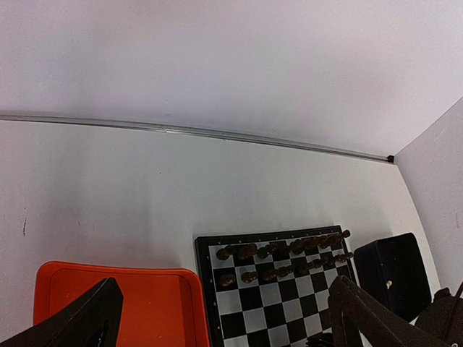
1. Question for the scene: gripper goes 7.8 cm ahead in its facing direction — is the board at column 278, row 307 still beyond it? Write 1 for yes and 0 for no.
1
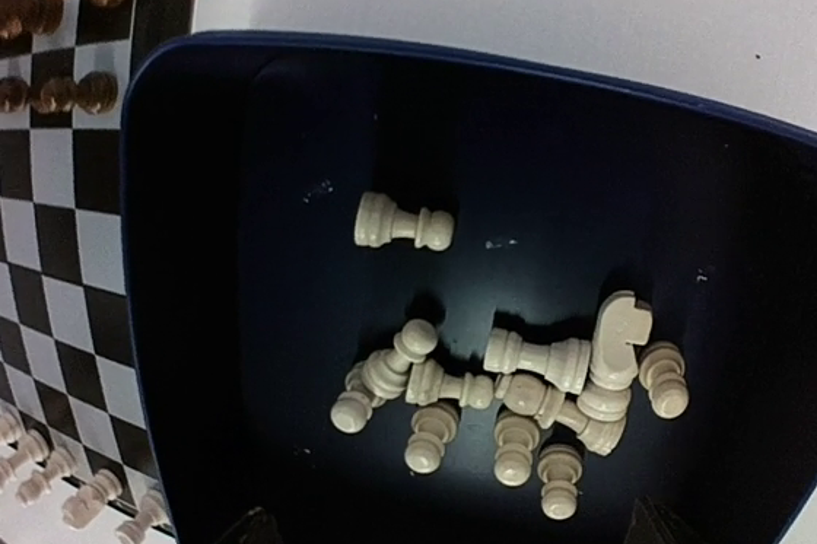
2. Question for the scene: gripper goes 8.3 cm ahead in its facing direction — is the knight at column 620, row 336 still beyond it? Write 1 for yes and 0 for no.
0
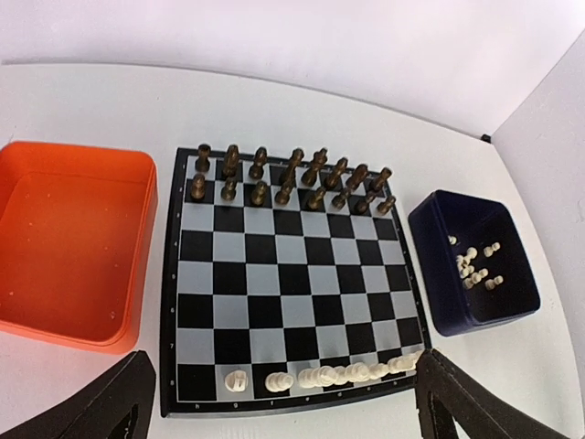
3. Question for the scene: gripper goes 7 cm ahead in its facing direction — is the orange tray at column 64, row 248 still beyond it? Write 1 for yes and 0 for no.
1
